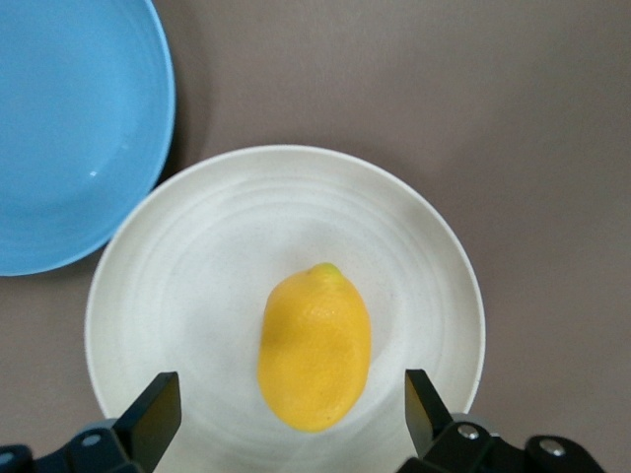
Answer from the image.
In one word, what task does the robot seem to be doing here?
Grasping
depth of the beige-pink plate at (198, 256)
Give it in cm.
23.3cm
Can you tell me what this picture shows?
A yellow lemon sits on a white plate beside a blue plate on a greyish-brown surface, with two black gripper fingers at the bottom edge.
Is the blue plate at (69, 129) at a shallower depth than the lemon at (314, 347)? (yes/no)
no
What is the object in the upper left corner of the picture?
It is a blue plate.
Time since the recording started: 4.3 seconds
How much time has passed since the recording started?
4.3 seconds have passed since the recording started.
